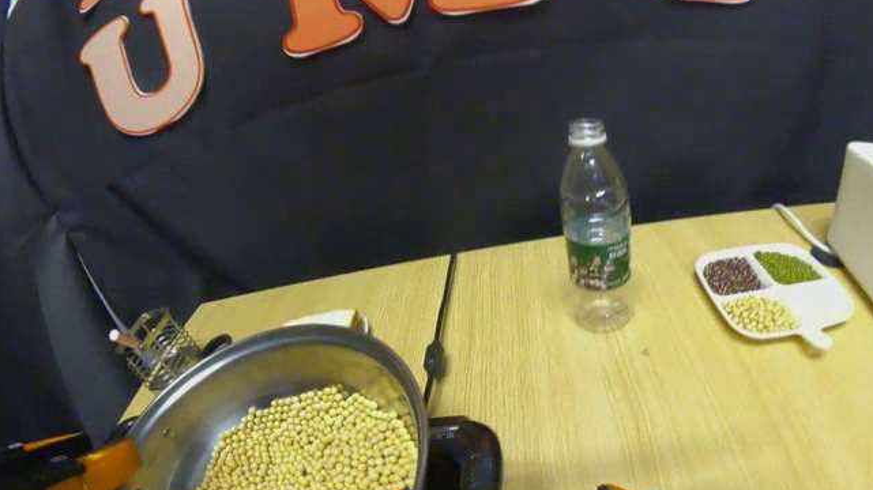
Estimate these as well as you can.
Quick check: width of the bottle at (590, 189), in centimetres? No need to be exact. 6 centimetres
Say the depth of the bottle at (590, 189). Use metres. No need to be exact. 0.34 metres
